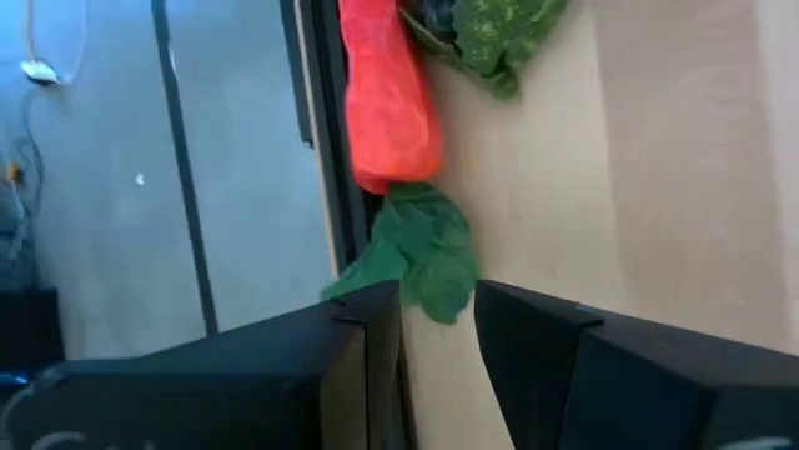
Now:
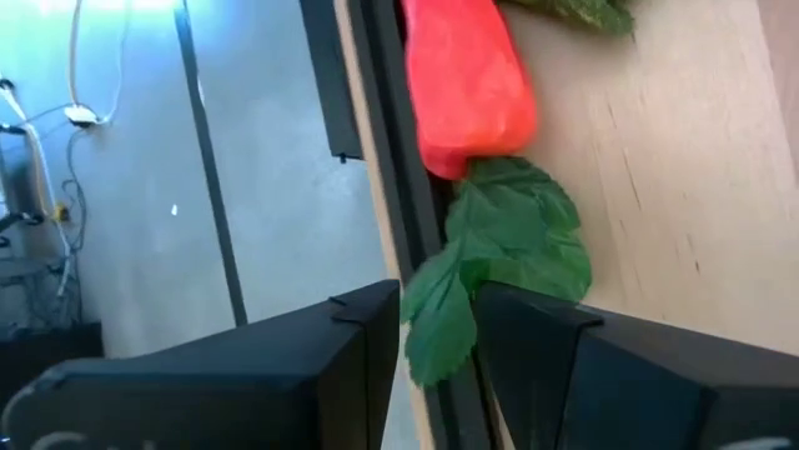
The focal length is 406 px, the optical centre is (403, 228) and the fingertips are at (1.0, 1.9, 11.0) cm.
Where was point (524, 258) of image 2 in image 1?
[428, 260]
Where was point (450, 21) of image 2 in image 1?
[378, 82]
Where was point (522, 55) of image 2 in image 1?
[437, 102]
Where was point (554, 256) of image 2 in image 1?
[453, 260]
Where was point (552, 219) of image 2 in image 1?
[448, 231]
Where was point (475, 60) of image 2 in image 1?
[394, 111]
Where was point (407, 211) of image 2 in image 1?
[344, 211]
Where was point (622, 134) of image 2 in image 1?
[508, 168]
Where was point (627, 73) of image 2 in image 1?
[515, 122]
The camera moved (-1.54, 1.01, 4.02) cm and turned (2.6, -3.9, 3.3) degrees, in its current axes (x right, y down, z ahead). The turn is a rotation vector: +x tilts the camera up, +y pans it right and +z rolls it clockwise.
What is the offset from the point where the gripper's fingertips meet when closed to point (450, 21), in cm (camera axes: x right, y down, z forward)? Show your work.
In image 1: (378, 82)
Lens distortion: small
Without the rotation = (378, 82) rotated by (-2.6, 3.9, -3.3) degrees = (398, 104)
Shift in y = 104 - 21 = 83 px
Pixels from centre = 104 - 228 = -124 px
Depth = (focal length × move down - pixels from centre × move ahead) / shift = (406 × 1.01 - (-124) × 4.02) / 83 = (410.06 - (-498.48)) / 83 = 908.54 / 83 = 10.9 cm
Right of the camera = (x - centre x) × depth / focal length = (450 - 403) × 10.9 / 406 = 1.3 cm
Down from the camera = (y - centre y) × depth / focal length = (21 - 228) × 10.9 / 406 = -5.6 cm
From the fingertips = (right, down, depth) - fingertips = (1.3, -5.6, 10.9) - (1.0, 1.9, 11.0) = (0.3, -7.5, -0.1) cm
Between the fingers? no
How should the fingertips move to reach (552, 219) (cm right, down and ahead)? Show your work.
In image 1: (448, 231)
Lens distortion: small
Without the rotation = (448, 231) rotated by (-2.6, 3.9, -3.3) degrees = (477, 246)
Shift in x = 477 - 552 = -75 px
Pixels from centre = 477 - 403 = 74 px
Depth = (focal length × move right - pixels from centre × move ahead) / shift = (406 × (-1.54) - 74 × 4.02) / (-75) = (-625.24 - 297.48) / (-75) = -922.72 / (-75) = 12.3 cm
Right of the camera = (x - centre x) × depth / focal length = (552 - 403) × 12.3 / 406 = 4.5 cm
Down from the camera = (y - centre y) × depth / focal length = (219 - 228) × 12.3 / 406 = -0.3 cm
From the fingertips = (right, down, depth) - fingertips = (4.5, -0.3, 12.3) - (1.0, 1.9, 11.0) = (3.5, -2.2, 1.3) cm
Between the fingers? no
